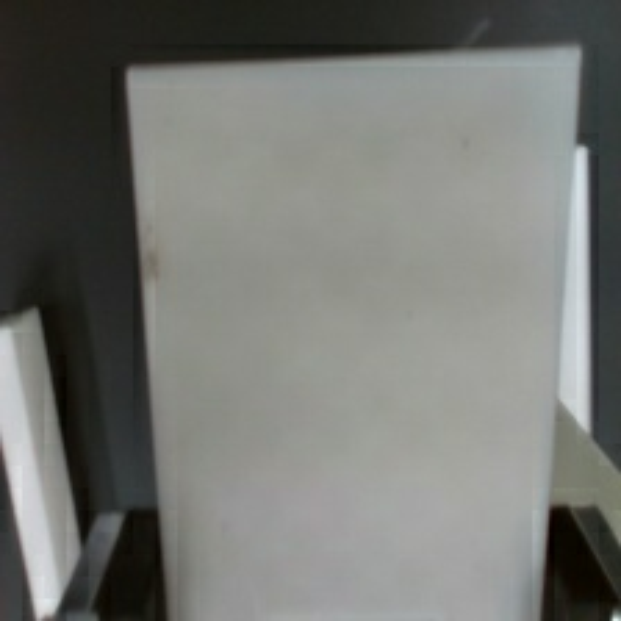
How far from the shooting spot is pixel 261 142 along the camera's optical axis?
6.5 centimetres

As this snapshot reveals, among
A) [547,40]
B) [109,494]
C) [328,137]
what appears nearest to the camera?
[328,137]

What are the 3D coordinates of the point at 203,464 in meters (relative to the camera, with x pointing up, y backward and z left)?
(-0.015, -0.073, 0.019)

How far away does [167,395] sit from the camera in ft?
0.233

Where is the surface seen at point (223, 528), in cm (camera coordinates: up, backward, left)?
(-2.1, -7.5, 1.6)

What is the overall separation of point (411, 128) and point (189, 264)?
0.036m

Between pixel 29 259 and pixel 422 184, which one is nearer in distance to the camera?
pixel 422 184

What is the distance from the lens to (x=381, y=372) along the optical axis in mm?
71

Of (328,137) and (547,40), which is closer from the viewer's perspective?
(328,137)

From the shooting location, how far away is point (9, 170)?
0.302m

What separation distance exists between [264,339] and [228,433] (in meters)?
0.011

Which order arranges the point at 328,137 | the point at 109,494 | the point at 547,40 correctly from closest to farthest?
the point at 328,137 → the point at 547,40 → the point at 109,494

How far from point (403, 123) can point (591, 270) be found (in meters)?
0.306

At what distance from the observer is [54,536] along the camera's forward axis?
0.309 m

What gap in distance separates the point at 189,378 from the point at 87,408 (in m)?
0.297

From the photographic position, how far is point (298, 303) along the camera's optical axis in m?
0.069

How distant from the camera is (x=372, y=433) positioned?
7.2 centimetres

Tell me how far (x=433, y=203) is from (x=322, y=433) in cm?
2.7

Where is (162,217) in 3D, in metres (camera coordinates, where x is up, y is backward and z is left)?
(0.008, -0.067, 0.023)

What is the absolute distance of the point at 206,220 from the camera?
67 millimetres

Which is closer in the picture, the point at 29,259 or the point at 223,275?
the point at 223,275

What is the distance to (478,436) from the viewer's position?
0.073 metres

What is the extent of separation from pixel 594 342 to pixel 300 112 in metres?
0.327
